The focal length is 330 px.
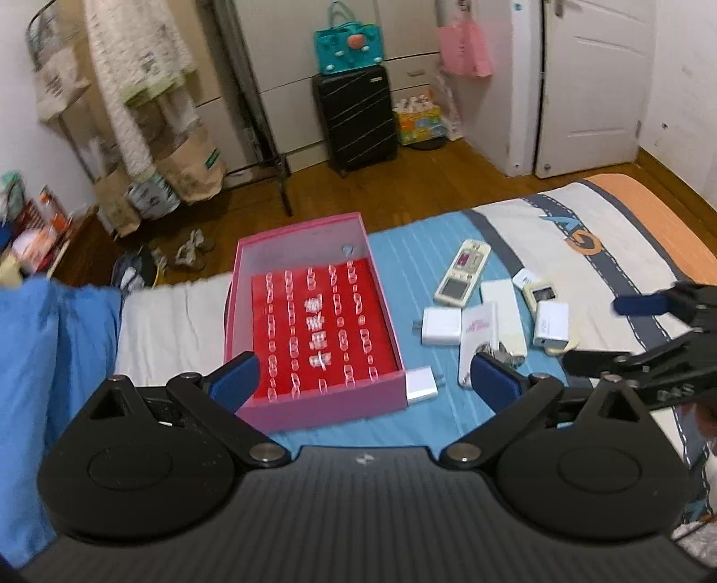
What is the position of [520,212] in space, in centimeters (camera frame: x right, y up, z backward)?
(33.0, 13.8, -63.6)

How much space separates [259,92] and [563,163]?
1.546 m

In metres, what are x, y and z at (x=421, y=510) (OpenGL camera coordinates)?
(0.010, -0.039, -0.045)

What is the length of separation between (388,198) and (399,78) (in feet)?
2.529

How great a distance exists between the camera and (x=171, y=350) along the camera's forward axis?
550 millimetres

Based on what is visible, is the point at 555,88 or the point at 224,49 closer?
the point at 555,88

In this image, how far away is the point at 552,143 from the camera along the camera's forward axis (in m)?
1.335

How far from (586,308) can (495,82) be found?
4.302ft

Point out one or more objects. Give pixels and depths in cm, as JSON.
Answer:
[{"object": "small white charger", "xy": [421, 384], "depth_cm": 41.5}, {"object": "bigger white adapter", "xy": [442, 326], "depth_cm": 46.2}, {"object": "pink box", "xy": [313, 395], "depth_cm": 33.7}, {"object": "bed", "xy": [596, 233], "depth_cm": 54.8}, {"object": "long white bar", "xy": [503, 309], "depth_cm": 46.8}, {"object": "remote control", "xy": [464, 272], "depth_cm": 53.6}]

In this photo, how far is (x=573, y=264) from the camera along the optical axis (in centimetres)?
51.2

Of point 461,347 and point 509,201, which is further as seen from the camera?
point 509,201

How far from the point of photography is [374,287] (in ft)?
1.721

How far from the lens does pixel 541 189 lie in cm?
142.2

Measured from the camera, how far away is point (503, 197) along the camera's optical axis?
56.14 inches

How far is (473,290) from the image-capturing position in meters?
0.518

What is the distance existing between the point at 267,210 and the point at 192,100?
0.760 metres

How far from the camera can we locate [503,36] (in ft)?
3.479

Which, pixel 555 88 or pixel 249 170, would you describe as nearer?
pixel 555 88
